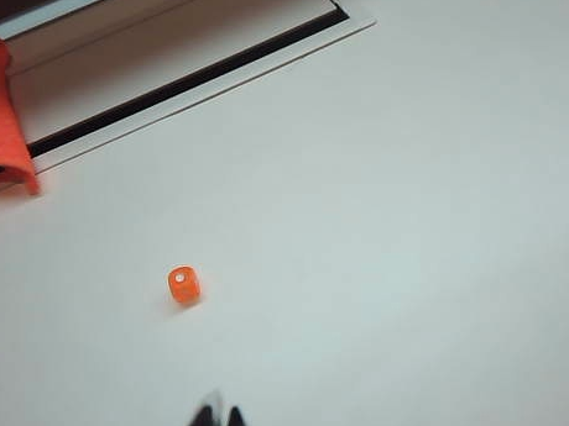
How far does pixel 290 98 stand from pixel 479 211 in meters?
0.13

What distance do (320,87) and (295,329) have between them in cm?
15.2

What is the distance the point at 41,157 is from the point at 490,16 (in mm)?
281

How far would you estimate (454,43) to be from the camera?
330mm

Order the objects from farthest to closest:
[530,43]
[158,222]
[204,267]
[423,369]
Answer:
[530,43]
[158,222]
[204,267]
[423,369]

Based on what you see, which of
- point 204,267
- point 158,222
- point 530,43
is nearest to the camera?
point 204,267

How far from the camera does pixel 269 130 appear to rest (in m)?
0.32

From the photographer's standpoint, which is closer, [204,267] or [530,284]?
[530,284]

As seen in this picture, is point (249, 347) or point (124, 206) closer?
point (249, 347)

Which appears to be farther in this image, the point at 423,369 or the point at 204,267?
the point at 204,267

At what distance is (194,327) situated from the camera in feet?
0.82

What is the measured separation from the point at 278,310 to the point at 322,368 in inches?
1.28

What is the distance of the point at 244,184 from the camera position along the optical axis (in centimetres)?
29.5

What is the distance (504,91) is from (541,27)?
2.24 inches

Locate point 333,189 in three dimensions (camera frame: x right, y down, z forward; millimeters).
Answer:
(25, -12, 282)

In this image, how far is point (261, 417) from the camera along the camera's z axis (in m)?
0.22

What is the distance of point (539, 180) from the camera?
0.27m

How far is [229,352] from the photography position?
0.790 ft

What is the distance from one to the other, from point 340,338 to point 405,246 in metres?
0.05

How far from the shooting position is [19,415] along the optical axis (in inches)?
9.44

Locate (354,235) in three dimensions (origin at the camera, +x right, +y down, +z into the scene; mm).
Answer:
(33, 10, 265)

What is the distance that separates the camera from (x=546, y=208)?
25.6 centimetres

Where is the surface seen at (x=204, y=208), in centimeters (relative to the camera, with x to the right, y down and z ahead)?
(-4.1, -0.3, 29.0)
